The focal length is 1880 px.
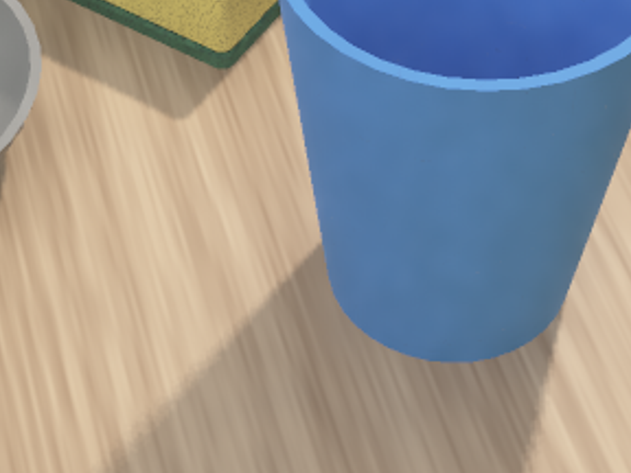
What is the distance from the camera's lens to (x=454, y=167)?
15.62 inches

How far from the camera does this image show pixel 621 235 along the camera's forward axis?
0.492 metres

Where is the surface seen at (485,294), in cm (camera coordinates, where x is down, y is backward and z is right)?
(1.3, -44.0, 3.9)

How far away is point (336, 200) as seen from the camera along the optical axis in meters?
0.432

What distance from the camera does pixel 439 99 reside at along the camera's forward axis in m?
0.378

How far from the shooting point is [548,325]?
0.474 m

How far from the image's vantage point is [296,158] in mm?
509

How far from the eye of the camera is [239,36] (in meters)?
0.525

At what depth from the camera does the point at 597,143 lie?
15.90 inches

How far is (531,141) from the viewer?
15.37 inches

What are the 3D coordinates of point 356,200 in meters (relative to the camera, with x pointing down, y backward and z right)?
(-0.008, -0.423, 0.009)
